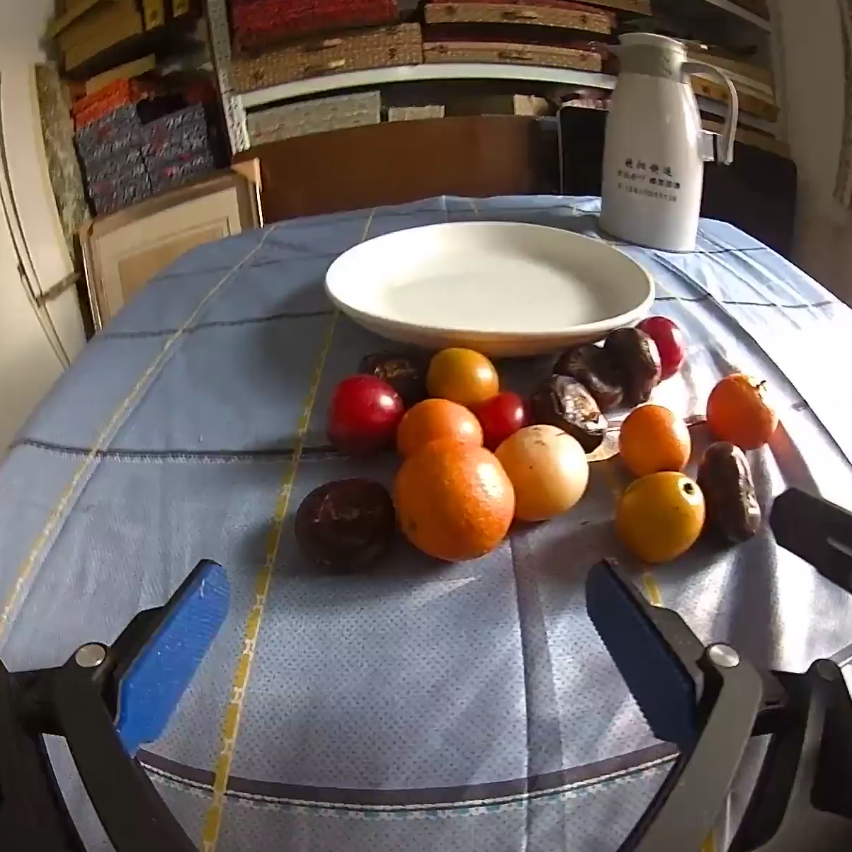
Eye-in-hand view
How far away does the large orange @ (454, 496) sit from the point where this was shot, in inches? A rough figure will do. ~6 inches
Which sits in front relative to the camera, the white thermos jug or the pale round fruit @ (544, 464)? the pale round fruit
1 inch wide hole, the large orange @ (454, 496) pass or not
Write 1 for yes and 0 for no. 0
Please tell me the depth of the white plate as seen from the camera. Answer in inches. A rough figure will do. ~13 inches
